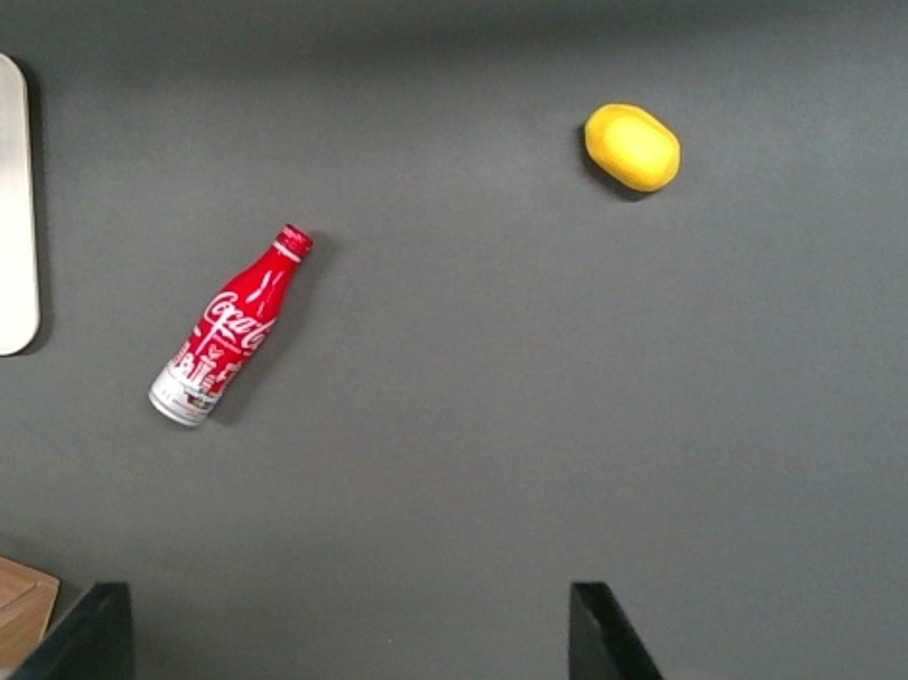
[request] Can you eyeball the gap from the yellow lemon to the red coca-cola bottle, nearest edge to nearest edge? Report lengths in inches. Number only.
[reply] 9
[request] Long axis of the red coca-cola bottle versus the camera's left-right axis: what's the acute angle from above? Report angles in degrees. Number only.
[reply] 52
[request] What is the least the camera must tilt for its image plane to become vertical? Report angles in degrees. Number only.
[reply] 86
